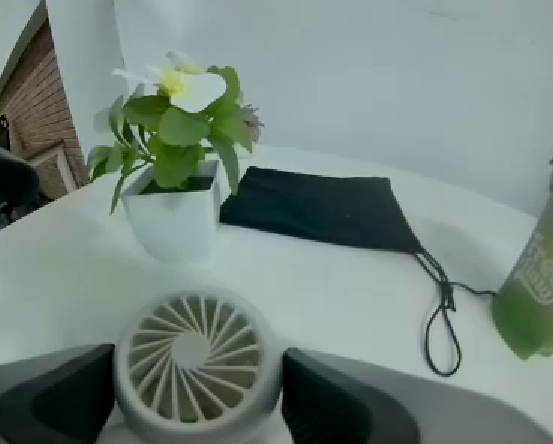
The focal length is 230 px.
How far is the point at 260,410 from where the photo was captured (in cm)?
7.7

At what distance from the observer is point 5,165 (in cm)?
6.6

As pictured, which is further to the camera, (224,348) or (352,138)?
(352,138)

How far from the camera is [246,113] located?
36.9cm

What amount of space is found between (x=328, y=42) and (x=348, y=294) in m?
0.46

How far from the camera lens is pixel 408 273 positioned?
0.19m

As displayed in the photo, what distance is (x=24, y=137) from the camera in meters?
1.25

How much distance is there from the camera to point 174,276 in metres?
0.16

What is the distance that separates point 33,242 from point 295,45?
569mm

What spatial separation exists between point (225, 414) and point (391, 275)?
6.43 inches

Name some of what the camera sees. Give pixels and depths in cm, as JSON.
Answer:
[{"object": "fan", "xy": [195, 362], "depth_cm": 8.0}]

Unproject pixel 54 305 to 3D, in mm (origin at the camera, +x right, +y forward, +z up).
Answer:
(-171, 115, -67)

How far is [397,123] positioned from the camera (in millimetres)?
428

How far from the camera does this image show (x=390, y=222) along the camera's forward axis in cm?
23.4

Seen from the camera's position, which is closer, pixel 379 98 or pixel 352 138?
pixel 379 98

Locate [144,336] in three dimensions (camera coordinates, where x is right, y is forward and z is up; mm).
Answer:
(-56, 82, -52)

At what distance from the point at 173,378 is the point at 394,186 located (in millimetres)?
359

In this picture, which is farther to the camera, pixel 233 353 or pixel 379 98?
pixel 379 98
